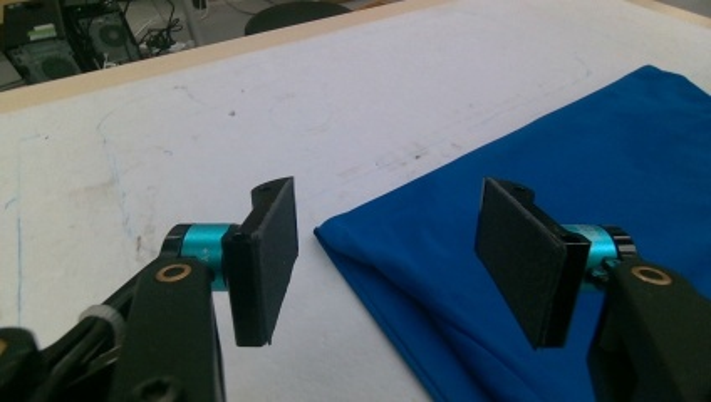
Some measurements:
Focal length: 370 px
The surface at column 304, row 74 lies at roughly 334 millimetres from the camera.
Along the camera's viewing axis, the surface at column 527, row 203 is 92 millimetres out.
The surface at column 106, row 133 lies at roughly 271 millimetres from the camera.
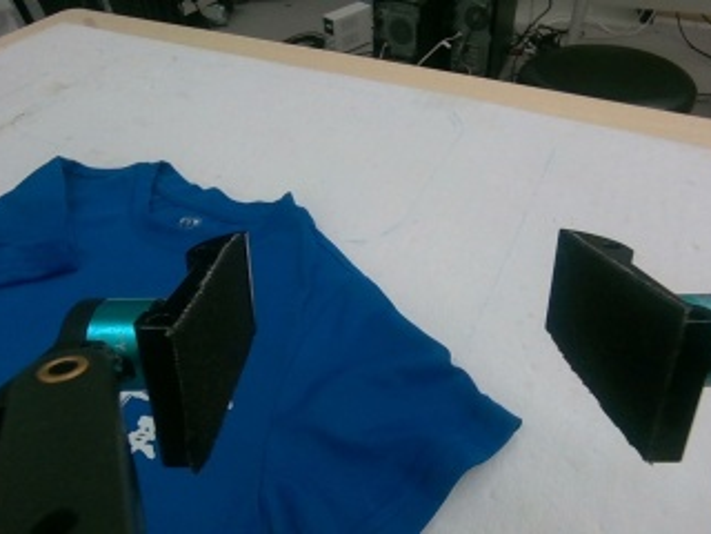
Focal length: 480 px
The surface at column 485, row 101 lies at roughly 418 millimetres from the camera.
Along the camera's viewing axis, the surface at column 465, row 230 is 312 millimetres out.
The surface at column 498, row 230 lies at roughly 310 millimetres from the camera.
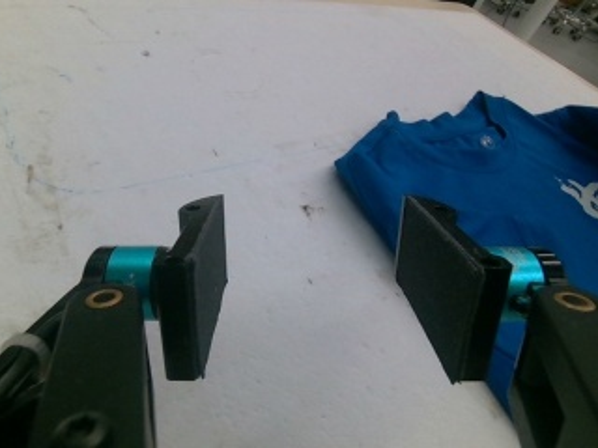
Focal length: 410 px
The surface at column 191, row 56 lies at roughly 276 millimetres from the camera.
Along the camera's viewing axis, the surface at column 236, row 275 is 169 millimetres out.
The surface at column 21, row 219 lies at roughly 153 millimetres from the camera.
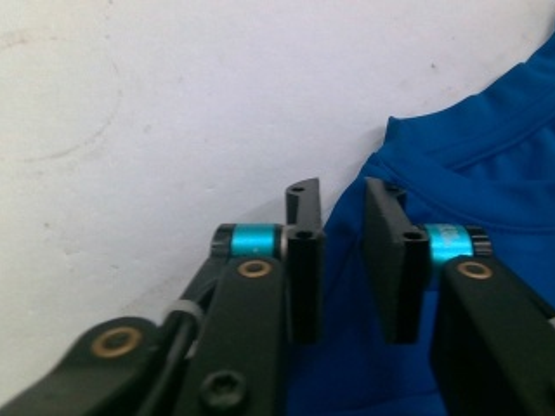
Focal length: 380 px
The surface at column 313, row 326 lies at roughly 80 millimetres from the camera.
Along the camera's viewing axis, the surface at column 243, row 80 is 135 millimetres out.
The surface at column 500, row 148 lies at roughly 113 millimetres from the camera.
